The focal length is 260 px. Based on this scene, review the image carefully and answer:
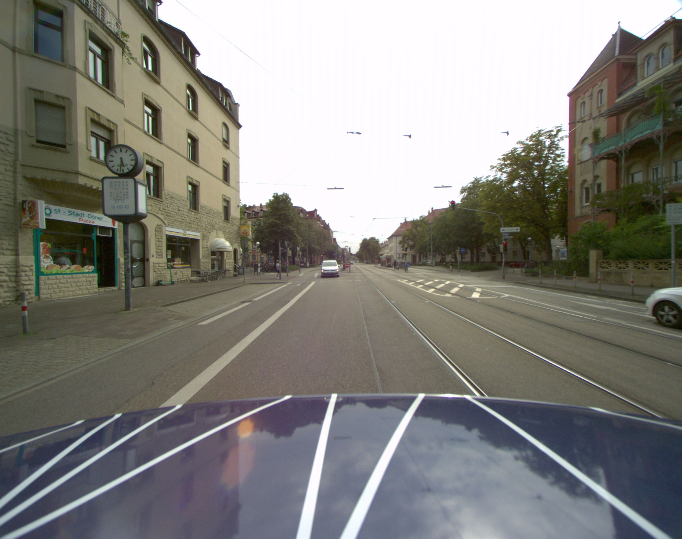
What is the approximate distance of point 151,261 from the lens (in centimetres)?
1413

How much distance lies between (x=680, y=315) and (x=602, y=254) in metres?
14.1

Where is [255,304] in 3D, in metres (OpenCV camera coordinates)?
(-3.72, 1.49, 11.10)

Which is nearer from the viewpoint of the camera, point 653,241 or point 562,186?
point 653,241

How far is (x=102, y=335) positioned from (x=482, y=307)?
35.3ft

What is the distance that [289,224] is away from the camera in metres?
46.1

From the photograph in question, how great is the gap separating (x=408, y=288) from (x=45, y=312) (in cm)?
1488

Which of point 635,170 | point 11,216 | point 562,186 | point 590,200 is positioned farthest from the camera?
point 562,186

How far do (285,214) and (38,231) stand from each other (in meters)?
35.4

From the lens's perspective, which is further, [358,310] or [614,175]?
[614,175]

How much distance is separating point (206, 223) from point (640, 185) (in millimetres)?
29959

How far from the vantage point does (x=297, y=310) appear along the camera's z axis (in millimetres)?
9253

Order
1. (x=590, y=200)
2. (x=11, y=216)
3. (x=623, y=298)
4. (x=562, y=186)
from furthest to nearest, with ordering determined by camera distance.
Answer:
(x=562, y=186) → (x=590, y=200) → (x=623, y=298) → (x=11, y=216)

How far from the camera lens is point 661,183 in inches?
630

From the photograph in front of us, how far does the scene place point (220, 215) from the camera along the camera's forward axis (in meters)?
22.0

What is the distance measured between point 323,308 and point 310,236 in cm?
4536

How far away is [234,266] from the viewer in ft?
80.3

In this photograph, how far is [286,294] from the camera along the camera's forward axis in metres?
14.0

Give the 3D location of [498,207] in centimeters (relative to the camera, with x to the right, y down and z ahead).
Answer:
(1706, -675, 2855)

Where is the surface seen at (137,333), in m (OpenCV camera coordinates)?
(-5.13, 1.60, 6.39)

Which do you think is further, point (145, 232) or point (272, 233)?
point (272, 233)

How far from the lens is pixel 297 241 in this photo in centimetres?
4474

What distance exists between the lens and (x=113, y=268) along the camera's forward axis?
1180cm
